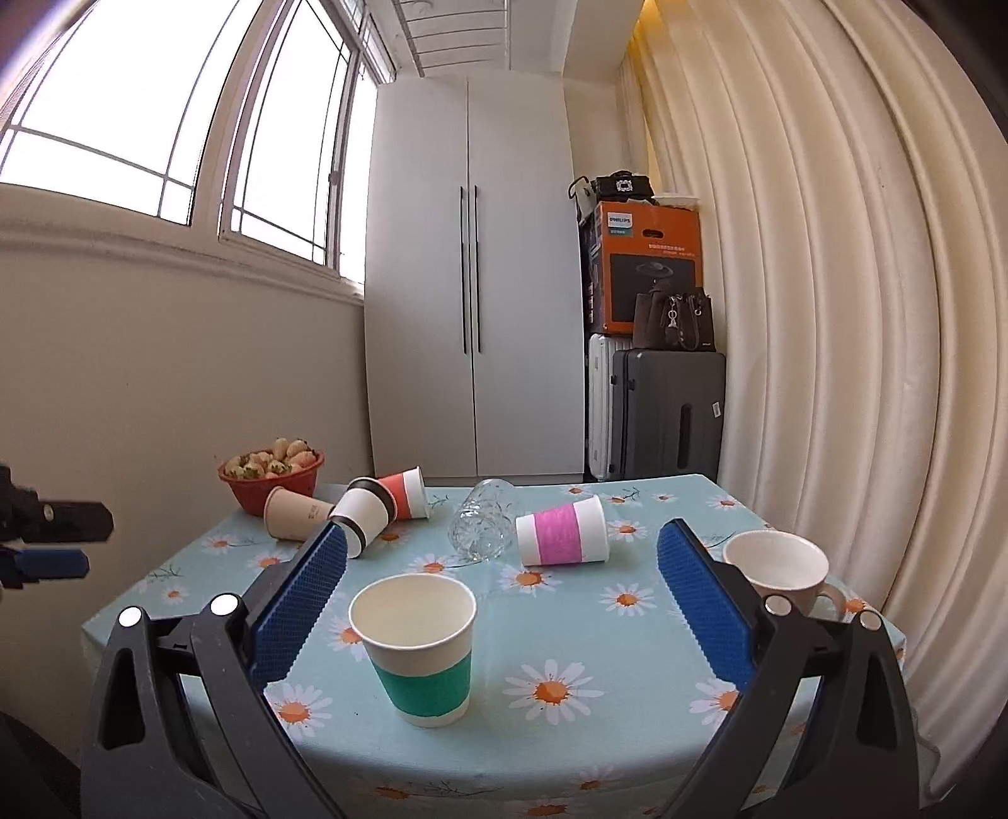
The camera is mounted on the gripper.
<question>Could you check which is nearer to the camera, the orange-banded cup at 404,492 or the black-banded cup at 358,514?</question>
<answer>the black-banded cup</answer>
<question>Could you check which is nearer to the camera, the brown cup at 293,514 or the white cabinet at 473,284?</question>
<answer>the brown cup</answer>
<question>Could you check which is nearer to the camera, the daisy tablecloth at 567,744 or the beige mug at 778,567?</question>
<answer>the daisy tablecloth</answer>
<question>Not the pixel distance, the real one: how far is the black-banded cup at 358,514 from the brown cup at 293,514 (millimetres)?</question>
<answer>92 mm</answer>
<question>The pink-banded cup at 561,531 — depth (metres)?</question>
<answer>0.379 m</answer>
